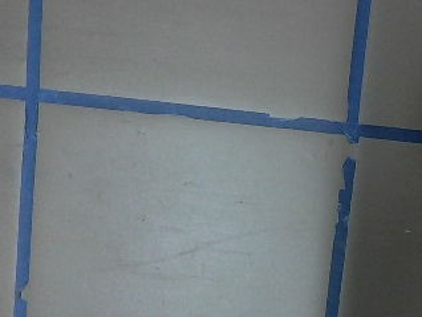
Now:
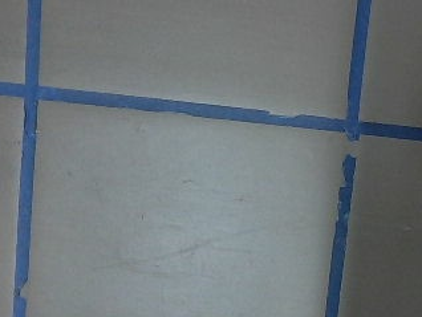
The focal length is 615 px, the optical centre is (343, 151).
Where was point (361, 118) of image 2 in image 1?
[361, 121]
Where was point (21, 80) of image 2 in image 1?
[22, 83]
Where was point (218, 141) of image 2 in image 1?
[218, 143]
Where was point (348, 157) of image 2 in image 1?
[348, 159]
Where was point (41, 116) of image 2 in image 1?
[42, 118]
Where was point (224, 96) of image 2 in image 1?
[225, 98]
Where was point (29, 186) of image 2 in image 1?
[30, 188]
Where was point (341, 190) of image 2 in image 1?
[341, 192]
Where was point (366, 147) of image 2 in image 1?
[366, 150]
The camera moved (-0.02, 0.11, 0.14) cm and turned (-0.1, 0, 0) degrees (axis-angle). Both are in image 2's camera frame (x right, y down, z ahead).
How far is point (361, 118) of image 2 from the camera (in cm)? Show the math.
Match in image 1: (361, 121)
Lens distortion: small
Corrected for the turn = (361, 121) rotated by (0.1, 0, 0) degrees = (361, 120)
Shift in y = 120 - 118 = 2 px, too small to triangulate
Estimated depth ~ 46.6 cm
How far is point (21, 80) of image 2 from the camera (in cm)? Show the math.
Match in image 1: (22, 83)
Lens distortion: small
Corrected for the turn = (22, 83) rotated by (0.1, 0, 0) degrees = (22, 82)
Shift in y = 82 - 80 = 2 px, too small to triangulate
Estimated depth ~ 45.9 cm
